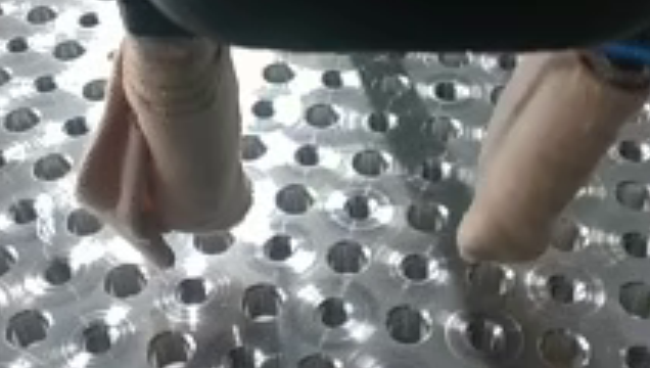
Input: Tell me the distance between the camera and the spot at (427, 115).
Output: 0.219 m
Input: Looking at this photo, what's the depth of the spot at (418, 280)?
Output: 0.184 m
Input: How far off is the spot at (308, 191) from whoever took this picture?
Output: 0.203 m
Input: Could you estimate how far the spot at (587, 210) is from the camera?
Output: 0.196 m
